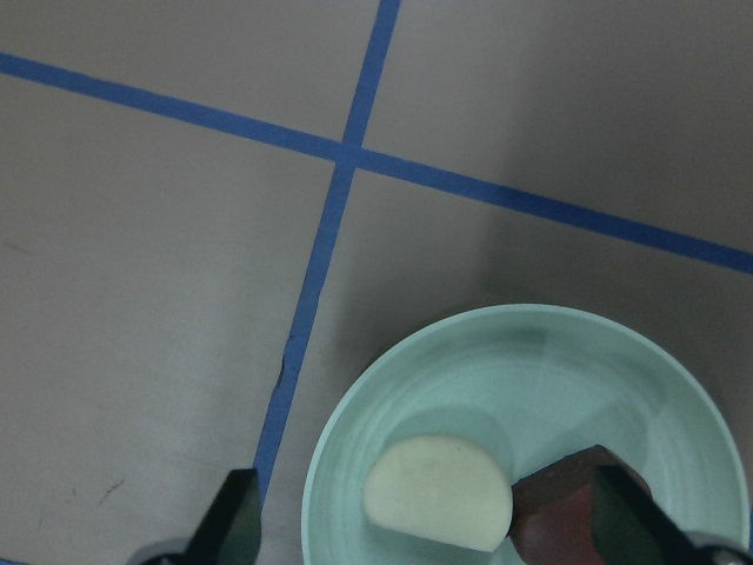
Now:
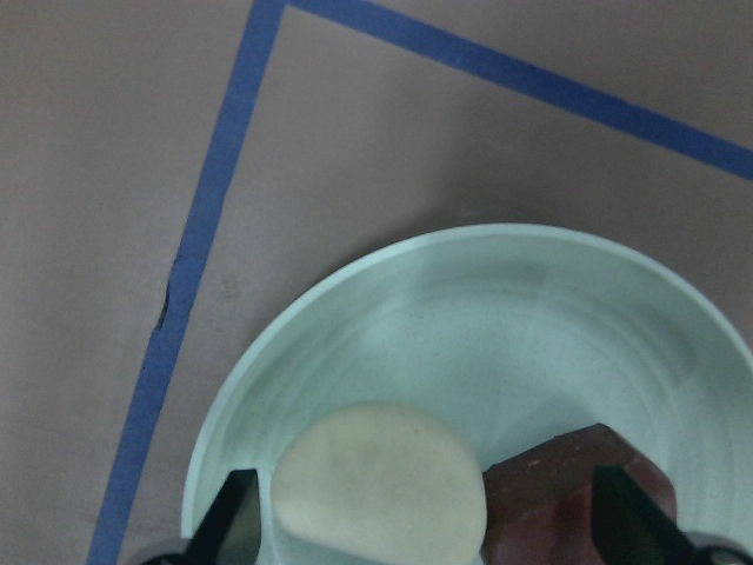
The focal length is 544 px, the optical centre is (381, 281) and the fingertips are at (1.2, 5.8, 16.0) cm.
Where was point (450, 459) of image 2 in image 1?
[482, 467]
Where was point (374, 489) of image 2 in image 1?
[433, 489]
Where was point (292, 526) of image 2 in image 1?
[378, 519]
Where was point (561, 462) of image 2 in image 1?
[568, 472]
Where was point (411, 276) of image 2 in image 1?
[450, 342]
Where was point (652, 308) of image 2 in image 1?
[627, 358]
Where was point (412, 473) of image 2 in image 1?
[458, 477]
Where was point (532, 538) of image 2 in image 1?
[549, 524]
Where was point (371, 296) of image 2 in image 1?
[423, 358]
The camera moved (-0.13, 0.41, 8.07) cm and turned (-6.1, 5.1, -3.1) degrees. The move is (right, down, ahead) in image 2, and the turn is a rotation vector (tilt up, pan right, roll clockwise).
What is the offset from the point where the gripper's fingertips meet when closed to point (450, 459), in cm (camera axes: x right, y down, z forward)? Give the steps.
In image 1: (482, 467)
Lens distortion: small
With the camera's turn undone = (482, 467) rotated by (6.1, -5.1, 3.1) degrees = (422, 406)
Disparity in y = 406 - 459 = -53 px
Pixels from centre = 406 - 281 = 125 px
Depth = (focal length * move down - pixels from centre * move ahead) / disparity = (544 * 0.41 - 125 * 8.07) / (-53) = (223.04 - 1008.75) / (-53) = -785.71 / (-53) = 14.8 cm
Right of the camera = (x - centre x) * depth / focal length = (450 - 381) * 14.8 / 544 = 1.9 cm
Down from the camera = (y - centre y) * depth / focal length = (459 - 281) * 14.8 / 544 = 4.8 cm
From the fingertips = (right, down, depth) - fingertips = (1.9, 4.8, 14.8) - (1.2, 5.8, 16.0) = (0.7, -1.0, -1.2) cm
Between the fingers? maybe
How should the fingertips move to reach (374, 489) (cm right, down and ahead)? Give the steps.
In image 1: (433, 489)
Lens distortion: small
With the camera's turn undone = (433, 489) rotated by (6.1, -5.1, 3.1) degrees = (374, 425)
Disparity in y = 425 - 489 = -64 px
Pixels from centre = 425 - 281 = 144 px
Depth = (focal length * move down - pixels from centre * move ahead) / disparity = (544 * 0.41 - 144 * 8.07) / (-64) = (223.04 - 1162.08) / (-64) = -939.04 / (-64) = 14.7 cm
Right of the camera = (x - centre x) * depth / focal length = (374 - 381) * 14.7 / 544 = -0.2 cm
Down from the camera = (y - centre y) * depth / focal length = (489 - 281) * 14.7 / 544 = 5.6 cm
From the fingertips = (right, down, depth) - fingertips = (-0.2, 5.6, 14.7) - (1.2, 5.8, 16.0) = (-1.4, -0.2, -1.3) cm
Between the fingers? yes
